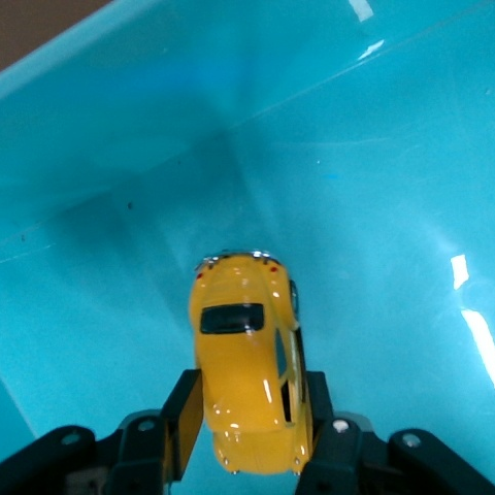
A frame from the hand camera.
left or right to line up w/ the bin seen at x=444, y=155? The answer is right.
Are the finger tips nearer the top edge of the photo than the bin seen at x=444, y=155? No.
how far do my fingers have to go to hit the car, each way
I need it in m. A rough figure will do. It needs 0.00 metres to the left, 0.02 metres up and 0.02 metres back.
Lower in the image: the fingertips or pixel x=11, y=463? Pixel x=11, y=463 is lower in the image.
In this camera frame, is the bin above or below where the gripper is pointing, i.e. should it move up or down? Camera frame says up.
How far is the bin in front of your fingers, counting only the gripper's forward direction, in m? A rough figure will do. Looks like 0.01 metres.
